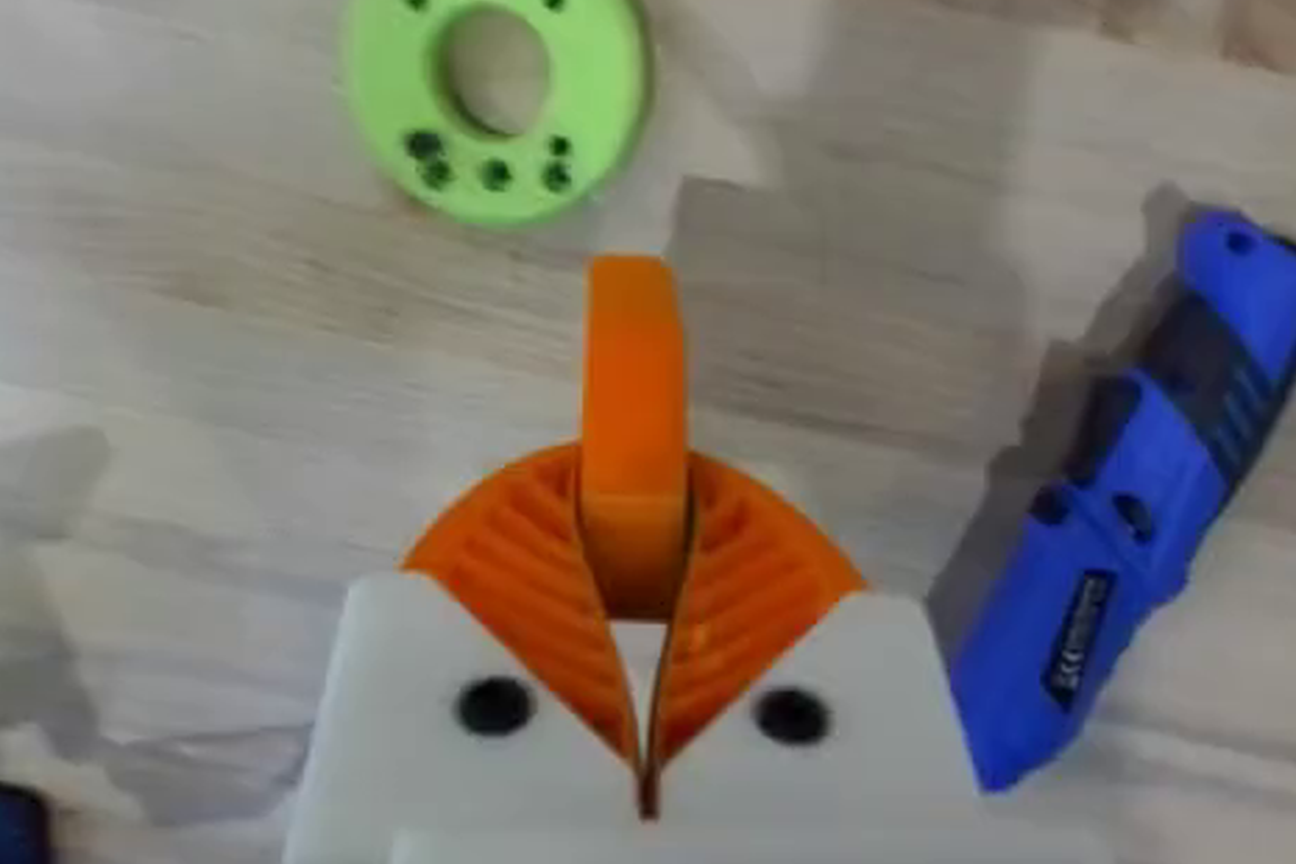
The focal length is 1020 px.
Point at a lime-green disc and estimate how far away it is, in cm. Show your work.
Location: (500, 179)
Opposite edges: (346, 90), (645, 90)
Size in the image = 645 − 346 = 299 px
True size ≈ 8.9 cm
Depth = focal length × true size ÷ size in the image = 1020 × 8.9 ÷ 299 = 30.4 cm
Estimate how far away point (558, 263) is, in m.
0.34
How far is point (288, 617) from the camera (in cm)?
40.5
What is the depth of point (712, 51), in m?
0.31
